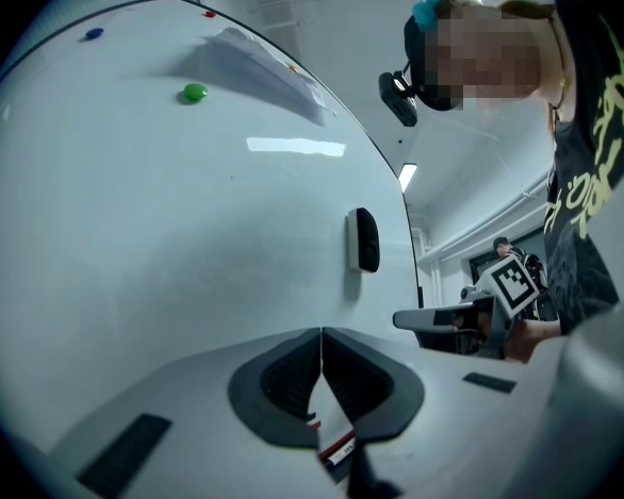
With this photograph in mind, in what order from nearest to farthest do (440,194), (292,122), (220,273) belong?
(220,273) → (292,122) → (440,194)

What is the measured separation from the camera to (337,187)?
0.285m

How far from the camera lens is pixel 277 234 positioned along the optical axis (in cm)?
17.7

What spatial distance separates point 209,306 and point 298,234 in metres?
0.125

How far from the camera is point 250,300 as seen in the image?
14.1 centimetres

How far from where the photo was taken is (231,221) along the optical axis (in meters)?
0.143

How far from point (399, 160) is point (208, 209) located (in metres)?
3.317

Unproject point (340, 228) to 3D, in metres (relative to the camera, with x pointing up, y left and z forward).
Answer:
(0.036, -0.047, 0.264)

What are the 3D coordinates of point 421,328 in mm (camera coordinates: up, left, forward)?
(-93, -128, 154)

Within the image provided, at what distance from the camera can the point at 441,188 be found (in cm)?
278.7

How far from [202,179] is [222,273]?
0.297ft

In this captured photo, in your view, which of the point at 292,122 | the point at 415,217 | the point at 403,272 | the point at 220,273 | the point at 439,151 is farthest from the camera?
the point at 415,217

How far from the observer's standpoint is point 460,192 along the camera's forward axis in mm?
2443

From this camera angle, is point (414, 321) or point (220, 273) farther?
point (414, 321)

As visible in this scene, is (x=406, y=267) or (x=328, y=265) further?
(x=406, y=267)

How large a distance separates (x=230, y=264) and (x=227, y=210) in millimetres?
52

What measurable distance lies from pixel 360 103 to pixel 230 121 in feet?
8.487

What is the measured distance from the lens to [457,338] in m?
0.154

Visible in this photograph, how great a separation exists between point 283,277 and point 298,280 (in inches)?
0.82

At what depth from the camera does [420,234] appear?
3.518 metres

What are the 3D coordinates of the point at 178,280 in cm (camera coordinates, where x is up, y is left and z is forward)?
(-2.4, 10.3, 10.3)

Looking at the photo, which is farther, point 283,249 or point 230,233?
point 283,249

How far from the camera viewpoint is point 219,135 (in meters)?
0.145
